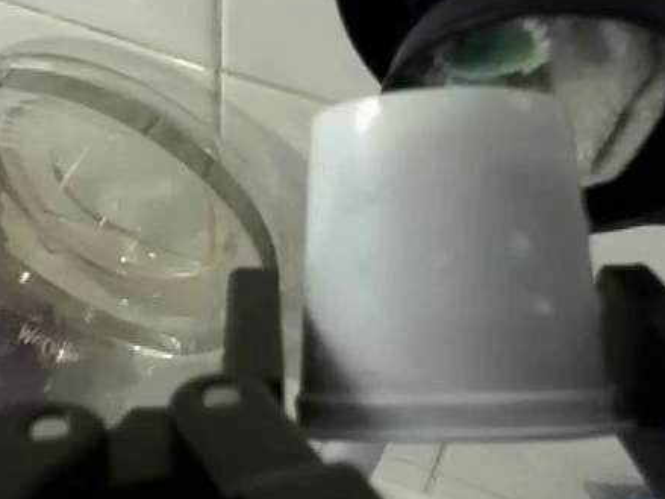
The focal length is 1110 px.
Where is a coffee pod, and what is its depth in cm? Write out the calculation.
Location: (452, 232)
Edges: (452, 85), (460, 440)
Span in the image = sqrt((460 - 452)^2 + (440 - 85)^2) = 355 px
True span: about 5.2 cm
Depth = focal length * true span / span in the image = 1110 * 5.2 / 355 = 16.3 cm
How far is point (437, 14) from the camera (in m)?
0.222
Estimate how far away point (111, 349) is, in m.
0.479
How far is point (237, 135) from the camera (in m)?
0.402
